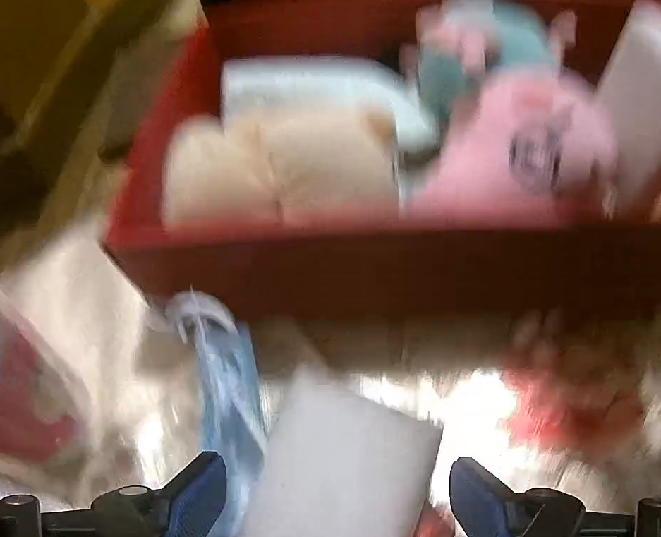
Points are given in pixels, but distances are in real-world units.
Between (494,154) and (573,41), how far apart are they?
5.81 inches

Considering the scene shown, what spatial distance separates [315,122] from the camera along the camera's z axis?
21.5 cm

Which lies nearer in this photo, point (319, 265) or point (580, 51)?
point (319, 265)

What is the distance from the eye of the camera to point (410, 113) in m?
0.25

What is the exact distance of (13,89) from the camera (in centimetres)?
61.7

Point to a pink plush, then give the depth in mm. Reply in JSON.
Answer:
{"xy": [504, 151], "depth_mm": 192}

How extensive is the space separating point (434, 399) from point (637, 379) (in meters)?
0.09

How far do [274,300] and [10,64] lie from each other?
65.2cm

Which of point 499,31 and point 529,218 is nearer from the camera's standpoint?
point 529,218

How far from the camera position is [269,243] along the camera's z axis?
0.636 feet

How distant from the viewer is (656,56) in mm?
175

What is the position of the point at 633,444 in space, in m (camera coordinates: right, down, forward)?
(0.124, 0.068, 0.181)

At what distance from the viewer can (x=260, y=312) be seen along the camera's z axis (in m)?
0.24

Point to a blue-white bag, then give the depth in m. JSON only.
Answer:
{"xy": [228, 377], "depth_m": 0.183}

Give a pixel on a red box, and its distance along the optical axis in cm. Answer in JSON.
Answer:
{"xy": [413, 272], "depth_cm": 20.2}

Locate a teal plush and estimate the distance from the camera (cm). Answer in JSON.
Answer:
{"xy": [484, 45], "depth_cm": 20.5}

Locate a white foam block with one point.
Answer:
(336, 504)

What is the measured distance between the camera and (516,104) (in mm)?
195

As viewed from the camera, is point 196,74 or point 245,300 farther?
point 196,74

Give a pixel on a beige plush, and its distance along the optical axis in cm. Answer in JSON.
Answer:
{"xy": [271, 164], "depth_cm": 21.2}

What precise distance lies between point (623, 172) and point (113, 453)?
0.26 meters

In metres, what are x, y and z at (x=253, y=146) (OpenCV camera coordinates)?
(-0.032, -0.051, 0.215)

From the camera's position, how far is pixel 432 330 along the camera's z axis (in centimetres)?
22.7
